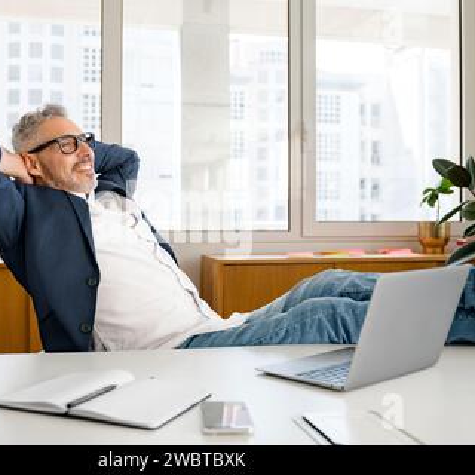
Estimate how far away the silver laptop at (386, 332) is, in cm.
98.1
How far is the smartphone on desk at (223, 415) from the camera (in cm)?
78.4
